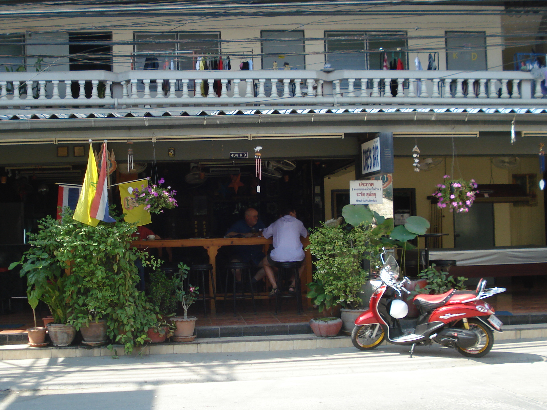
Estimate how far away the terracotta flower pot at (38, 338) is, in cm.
726.6
